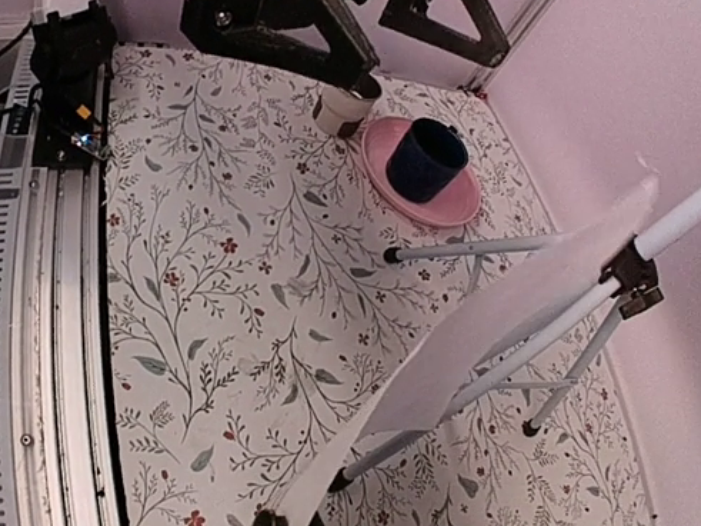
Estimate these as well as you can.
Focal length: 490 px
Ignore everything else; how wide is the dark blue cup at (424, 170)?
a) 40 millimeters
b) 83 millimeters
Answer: b
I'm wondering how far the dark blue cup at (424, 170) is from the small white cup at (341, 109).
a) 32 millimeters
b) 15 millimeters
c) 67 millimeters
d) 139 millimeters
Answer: d
